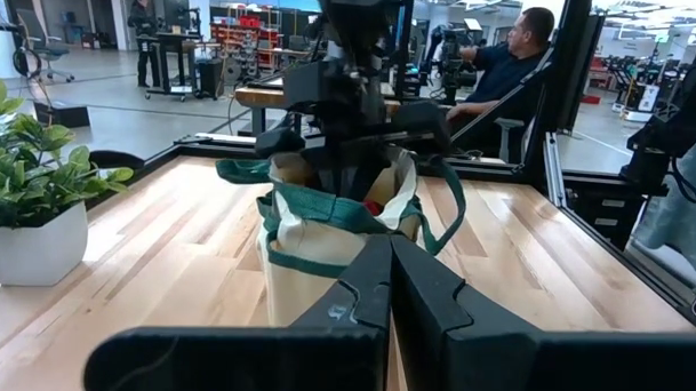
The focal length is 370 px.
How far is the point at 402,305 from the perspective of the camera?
3.32 inches

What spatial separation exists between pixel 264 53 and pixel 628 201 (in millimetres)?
4013

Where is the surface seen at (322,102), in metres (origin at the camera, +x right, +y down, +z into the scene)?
(-0.020, -0.076, 0.302)

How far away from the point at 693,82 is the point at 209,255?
834 mm

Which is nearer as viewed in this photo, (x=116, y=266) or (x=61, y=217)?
(x=61, y=217)

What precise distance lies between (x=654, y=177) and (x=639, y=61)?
3542 mm

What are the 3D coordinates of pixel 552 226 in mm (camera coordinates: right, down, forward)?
(326, 50, 579)

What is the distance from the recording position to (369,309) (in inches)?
2.53

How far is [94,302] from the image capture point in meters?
0.351

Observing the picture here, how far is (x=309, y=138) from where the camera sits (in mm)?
359

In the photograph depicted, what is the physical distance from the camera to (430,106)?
0.308m

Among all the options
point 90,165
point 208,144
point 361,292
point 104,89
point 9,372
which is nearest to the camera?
point 361,292

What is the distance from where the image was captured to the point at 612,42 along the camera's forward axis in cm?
341.2

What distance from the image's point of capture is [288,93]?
31.7cm

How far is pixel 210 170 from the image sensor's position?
704 millimetres

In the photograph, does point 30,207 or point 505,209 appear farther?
point 505,209

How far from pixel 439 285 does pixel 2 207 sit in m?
0.389

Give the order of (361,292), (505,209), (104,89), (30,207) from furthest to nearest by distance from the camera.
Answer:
1. (104,89)
2. (505,209)
3. (30,207)
4. (361,292)

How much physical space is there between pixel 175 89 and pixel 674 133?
454.0 centimetres

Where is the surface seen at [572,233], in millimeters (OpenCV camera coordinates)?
(347, 59, 561)

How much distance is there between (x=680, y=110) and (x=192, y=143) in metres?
0.937

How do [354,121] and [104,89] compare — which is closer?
[354,121]

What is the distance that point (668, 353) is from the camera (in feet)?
0.111
